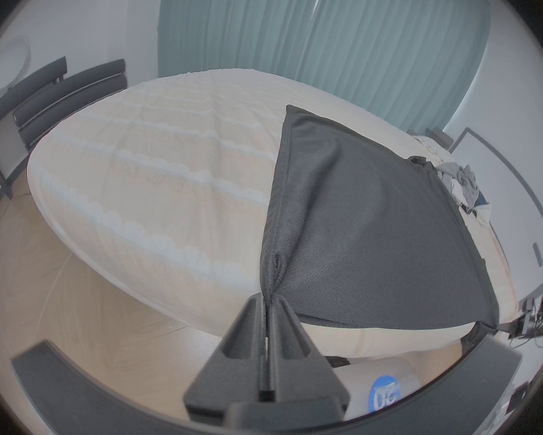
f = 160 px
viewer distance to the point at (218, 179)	0.150 metres
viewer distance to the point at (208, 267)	0.105 metres
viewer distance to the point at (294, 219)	0.138 metres
